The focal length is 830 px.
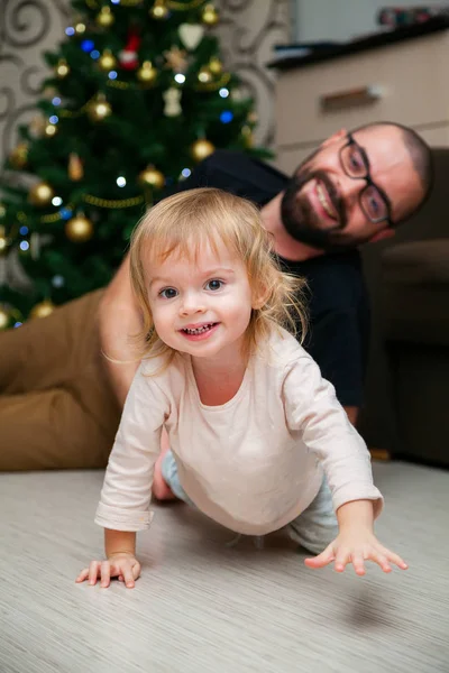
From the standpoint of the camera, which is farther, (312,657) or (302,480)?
(302,480)

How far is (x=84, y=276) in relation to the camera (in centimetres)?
253

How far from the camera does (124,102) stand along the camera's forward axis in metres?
2.48

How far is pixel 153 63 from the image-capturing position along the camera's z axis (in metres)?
2.52

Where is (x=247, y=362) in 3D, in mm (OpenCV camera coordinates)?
(27, 31, 975)

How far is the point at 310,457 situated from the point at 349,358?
0.37 metres

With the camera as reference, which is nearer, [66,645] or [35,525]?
[66,645]

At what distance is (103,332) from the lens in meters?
1.51

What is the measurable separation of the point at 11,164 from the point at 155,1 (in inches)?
26.5

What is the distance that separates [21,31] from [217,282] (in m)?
2.86

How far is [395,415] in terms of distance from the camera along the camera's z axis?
1.73 meters

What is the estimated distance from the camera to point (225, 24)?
3.30m

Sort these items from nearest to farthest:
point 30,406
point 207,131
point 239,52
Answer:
point 30,406, point 207,131, point 239,52

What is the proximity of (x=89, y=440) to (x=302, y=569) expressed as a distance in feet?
2.25

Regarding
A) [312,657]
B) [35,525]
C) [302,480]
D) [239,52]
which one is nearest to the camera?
[312,657]

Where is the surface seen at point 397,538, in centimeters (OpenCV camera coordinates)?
(24, 28, 116)

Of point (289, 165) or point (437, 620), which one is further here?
point (289, 165)

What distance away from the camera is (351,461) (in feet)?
2.84

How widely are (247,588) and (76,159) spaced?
1827mm

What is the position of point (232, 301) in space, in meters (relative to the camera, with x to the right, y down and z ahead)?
(0.01, -0.04, 0.90)

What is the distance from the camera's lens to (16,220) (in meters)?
2.58

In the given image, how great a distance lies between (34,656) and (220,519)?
33cm

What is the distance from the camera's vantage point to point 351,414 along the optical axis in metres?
1.35
